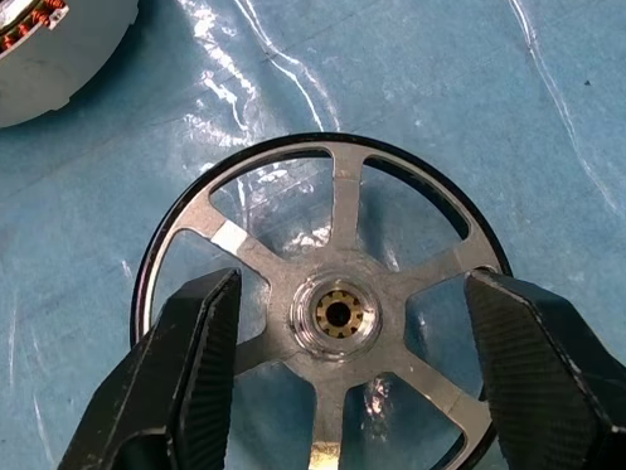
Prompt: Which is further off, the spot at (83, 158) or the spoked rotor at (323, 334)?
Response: spot at (83, 158)

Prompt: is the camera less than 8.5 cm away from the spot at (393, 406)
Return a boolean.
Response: False

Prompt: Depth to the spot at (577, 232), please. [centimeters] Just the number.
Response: 13.0

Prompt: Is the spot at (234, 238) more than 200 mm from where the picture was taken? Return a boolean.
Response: False

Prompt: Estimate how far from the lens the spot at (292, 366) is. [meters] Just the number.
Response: 0.101

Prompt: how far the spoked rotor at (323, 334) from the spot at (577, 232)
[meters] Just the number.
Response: 0.075

